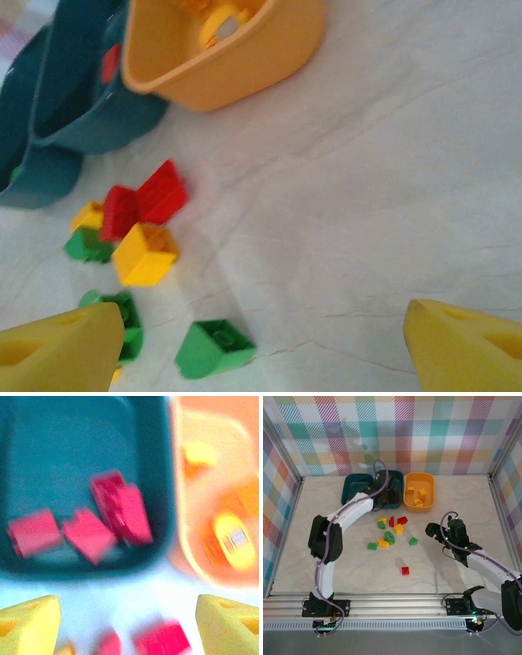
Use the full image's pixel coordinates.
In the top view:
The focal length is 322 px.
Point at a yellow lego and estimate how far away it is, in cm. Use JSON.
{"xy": [145, 253], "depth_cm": 23.6}
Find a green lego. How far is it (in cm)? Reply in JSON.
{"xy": [214, 347], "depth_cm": 18.0}
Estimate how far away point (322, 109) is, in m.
0.22
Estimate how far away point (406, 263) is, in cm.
16.3
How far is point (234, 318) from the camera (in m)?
0.21
